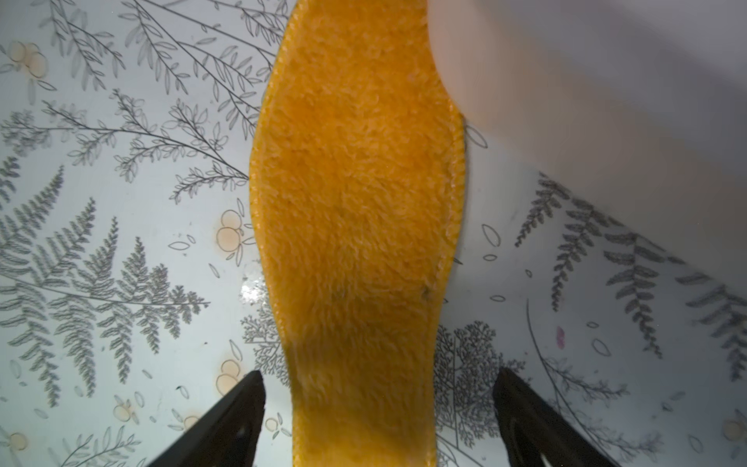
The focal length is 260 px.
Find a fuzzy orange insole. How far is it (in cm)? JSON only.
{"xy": [356, 166], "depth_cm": 9.6}
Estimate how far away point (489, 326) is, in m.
0.103
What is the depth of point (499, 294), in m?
0.102
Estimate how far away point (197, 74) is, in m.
0.104
